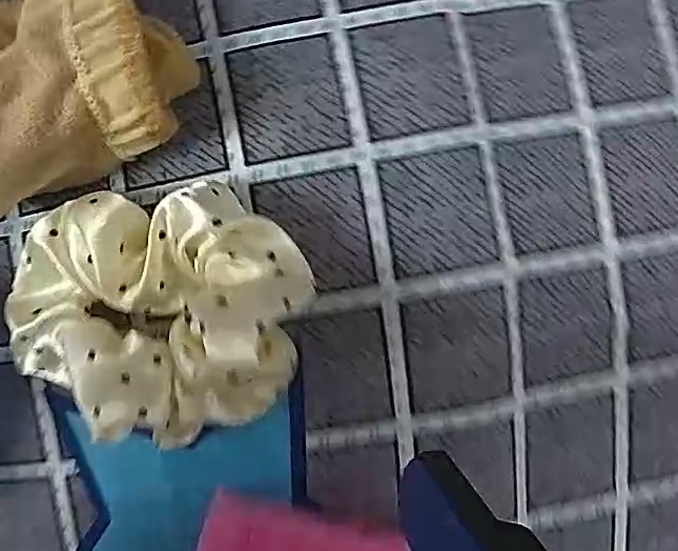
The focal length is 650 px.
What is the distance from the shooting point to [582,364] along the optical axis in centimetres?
20.5

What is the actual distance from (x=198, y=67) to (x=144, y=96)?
3.7cm

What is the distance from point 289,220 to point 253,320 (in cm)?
4.8

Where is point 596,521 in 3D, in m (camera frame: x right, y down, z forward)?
(0.096, 0.084, 0.208)

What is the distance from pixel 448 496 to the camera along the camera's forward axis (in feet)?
0.33

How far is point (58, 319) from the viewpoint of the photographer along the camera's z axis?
177mm

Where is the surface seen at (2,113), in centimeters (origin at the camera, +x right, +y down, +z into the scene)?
(-8.9, -4.5, 15.5)

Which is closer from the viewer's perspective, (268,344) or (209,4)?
(268,344)

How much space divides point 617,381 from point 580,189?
64 mm

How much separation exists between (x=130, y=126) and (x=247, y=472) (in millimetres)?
115

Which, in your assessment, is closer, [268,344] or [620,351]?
[268,344]

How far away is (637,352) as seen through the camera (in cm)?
20.5

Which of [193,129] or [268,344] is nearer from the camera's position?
[268,344]

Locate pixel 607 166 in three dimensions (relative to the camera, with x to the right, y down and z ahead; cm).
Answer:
(9.1, -3.5, 20.3)

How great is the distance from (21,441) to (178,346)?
0.09m

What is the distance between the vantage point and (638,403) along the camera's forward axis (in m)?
0.21

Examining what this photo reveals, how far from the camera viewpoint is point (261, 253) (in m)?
0.17

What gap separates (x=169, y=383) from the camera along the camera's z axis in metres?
0.17

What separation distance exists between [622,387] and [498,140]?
91mm

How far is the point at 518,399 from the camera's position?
205 millimetres

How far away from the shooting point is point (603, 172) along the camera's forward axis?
20.3cm
